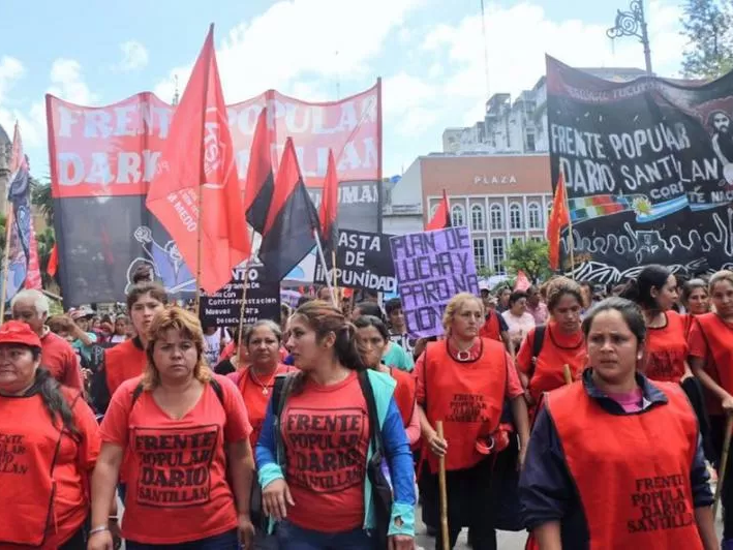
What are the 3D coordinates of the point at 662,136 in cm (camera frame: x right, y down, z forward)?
(393, -183, 985)

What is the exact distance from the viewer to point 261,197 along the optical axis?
8.14 meters

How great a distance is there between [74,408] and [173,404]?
59 cm

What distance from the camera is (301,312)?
3.40 metres

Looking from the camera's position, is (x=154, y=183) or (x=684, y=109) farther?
(x=684, y=109)

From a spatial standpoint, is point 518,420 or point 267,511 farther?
point 518,420

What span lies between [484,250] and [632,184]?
211 ft

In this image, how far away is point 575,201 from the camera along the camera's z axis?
10144mm

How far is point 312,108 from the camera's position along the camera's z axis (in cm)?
1304

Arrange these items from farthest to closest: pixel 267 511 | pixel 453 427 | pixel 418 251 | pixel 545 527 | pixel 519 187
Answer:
1. pixel 519 187
2. pixel 418 251
3. pixel 453 427
4. pixel 267 511
5. pixel 545 527

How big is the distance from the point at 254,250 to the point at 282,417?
10.6 meters

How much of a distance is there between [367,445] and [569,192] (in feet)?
25.0

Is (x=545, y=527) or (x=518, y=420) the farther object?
(x=518, y=420)

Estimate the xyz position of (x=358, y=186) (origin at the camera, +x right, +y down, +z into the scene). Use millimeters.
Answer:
(-134, -1460, 12471)

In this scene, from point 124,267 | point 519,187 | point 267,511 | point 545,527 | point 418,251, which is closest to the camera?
point 545,527

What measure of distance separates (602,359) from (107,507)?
212 centimetres

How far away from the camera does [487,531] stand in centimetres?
444

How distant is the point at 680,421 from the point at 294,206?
6.02 m

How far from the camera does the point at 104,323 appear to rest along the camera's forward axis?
15.6 m

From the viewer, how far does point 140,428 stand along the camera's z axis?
10.5 ft

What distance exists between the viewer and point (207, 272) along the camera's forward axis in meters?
7.07

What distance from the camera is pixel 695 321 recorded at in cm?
471

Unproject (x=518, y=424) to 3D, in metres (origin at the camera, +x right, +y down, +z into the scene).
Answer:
(0.94, 0.92, 4.60)
